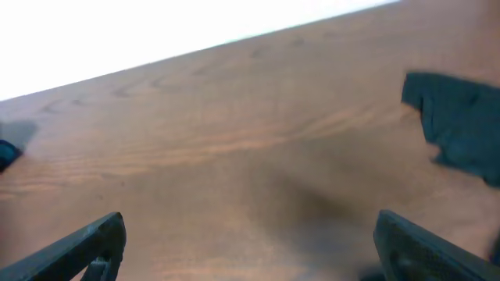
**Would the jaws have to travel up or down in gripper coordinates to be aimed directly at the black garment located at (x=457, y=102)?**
Down

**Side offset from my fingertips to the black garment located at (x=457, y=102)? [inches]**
Right by 11.3 inches

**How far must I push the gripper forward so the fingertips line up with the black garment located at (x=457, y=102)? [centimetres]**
26.6 centimetres

